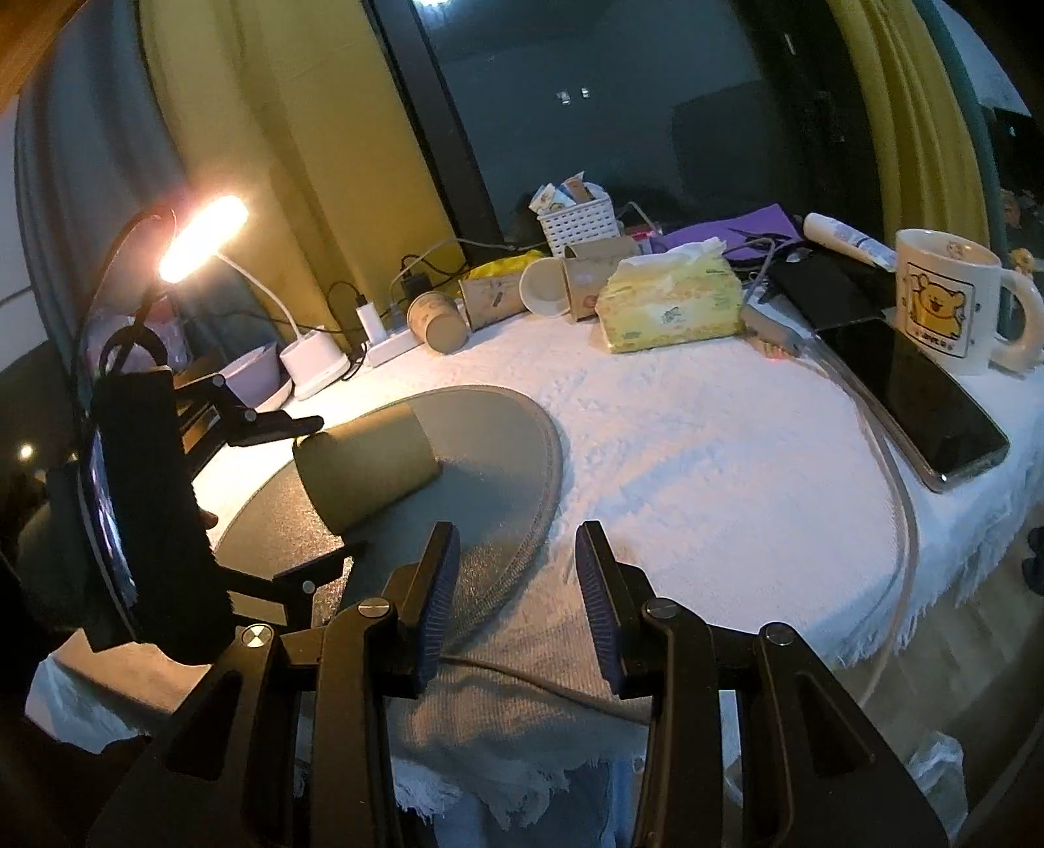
If the robot visits the tissue pack first and then the cup, which way does it travel between them, right or left? left
If the tissue pack and the cup swapped places, which one would move leftward in the picture, the cup or the tissue pack? the tissue pack
Discarding the one that sits lower in the picture, which of the lit lamp or the cup is kept? the lit lamp
A graduated filter darkens the photo progressively toward its bottom edge. Which of the tissue pack or the cup gets darkened more? the cup
To bring the camera into contact with one of the cup or the lit lamp, which needs more travel? the lit lamp
